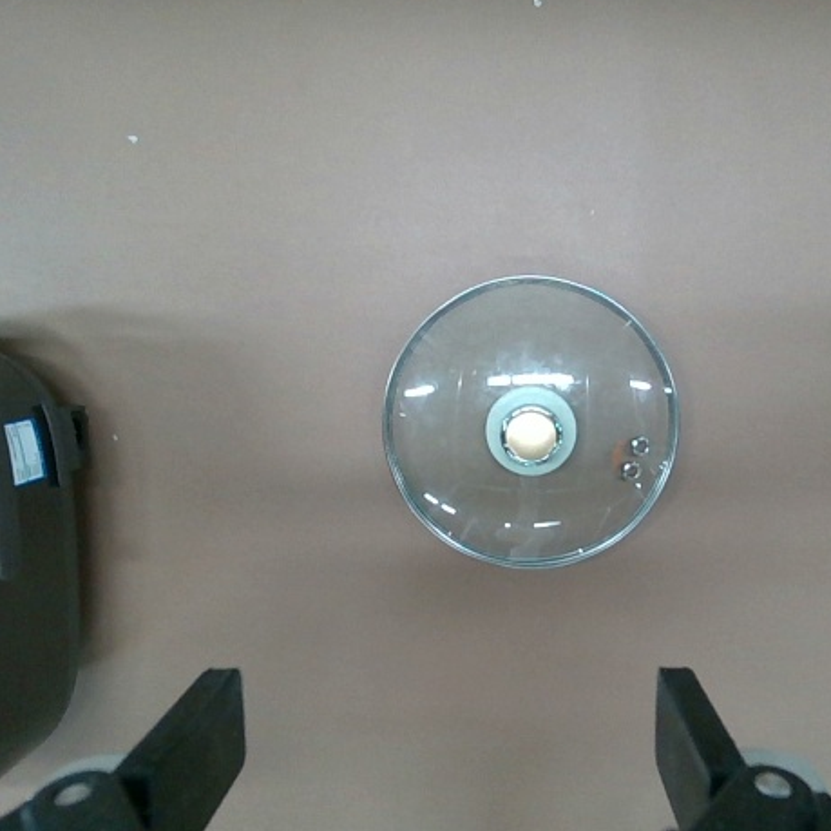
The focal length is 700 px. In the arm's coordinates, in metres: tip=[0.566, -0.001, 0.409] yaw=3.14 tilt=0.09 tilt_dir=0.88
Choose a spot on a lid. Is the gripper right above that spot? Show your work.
Lid: at (531, 424)
Going straight down, the gripper lands at: (509, 428)
Gap right in the picture: about 0.016 m
Gap up in the picture: about 0.003 m
Picture right, in the arm's axes = (cos(yaw), sin(yaw)) = (cos(3.14), sin(3.14)) = (-1.000, 0.002)
Picture up, in the arm's axes = (-sin(yaw), cos(yaw)) = (-0.002, -1.000)
Move = gap right * picture right + gap up * picture up = 0.016 * (-1.000, 0.002) + 0.003 * (-0.002, -1.000) = (-0.016, -0.003) m
New position = tip + move = (0.566, -0.001) + (-0.016, -0.003) = (0.550, -0.004) m
Distance to move = sqrt((-0.016)^2 + (-0.003)^2) = 0.016 m
Lined up (within 0.02 m)? 0.016 < 0.02, so yes
